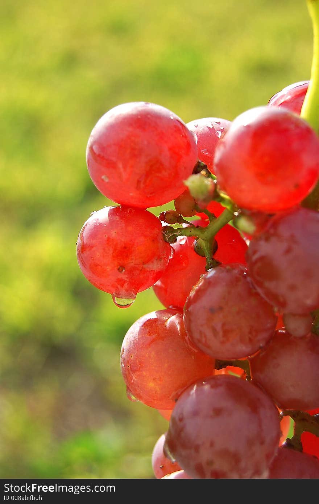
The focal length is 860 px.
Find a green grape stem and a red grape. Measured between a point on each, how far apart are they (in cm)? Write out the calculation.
Green grape stem: at (201, 234), depth ≈ 15.3 cm
Red grape: at (223, 430), depth ≈ 14.3 cm
Gap in the image plane ≈ 3.3 cm
Depth gap = 15.3 - 14.3 = 1.0 cm
Total distance = √(gap in the image plane² + depth gap²) = √(3.3² + 1.0²) = 3.4 cm
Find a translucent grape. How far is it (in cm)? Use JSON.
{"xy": [141, 155], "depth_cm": 14.8}
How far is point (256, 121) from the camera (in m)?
0.134
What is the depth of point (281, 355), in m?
0.148
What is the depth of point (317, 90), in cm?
14.3
